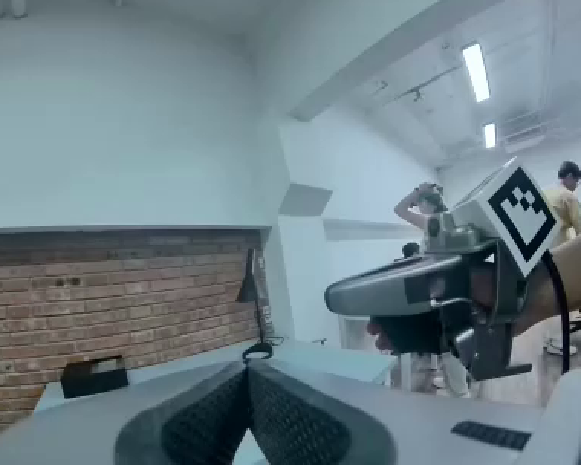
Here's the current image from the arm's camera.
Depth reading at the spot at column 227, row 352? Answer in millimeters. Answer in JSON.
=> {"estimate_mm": 1053}
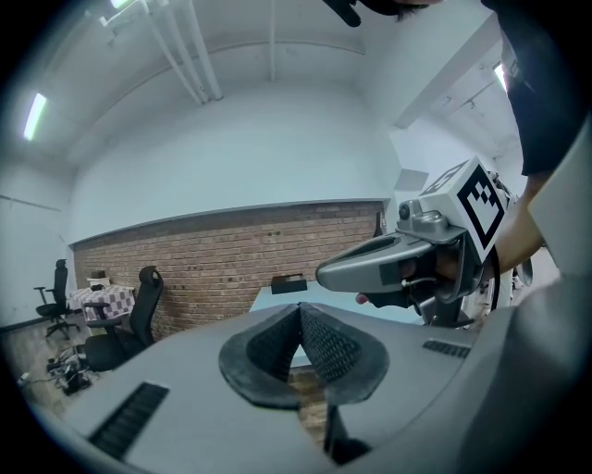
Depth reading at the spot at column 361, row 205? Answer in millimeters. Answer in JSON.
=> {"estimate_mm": 1267}
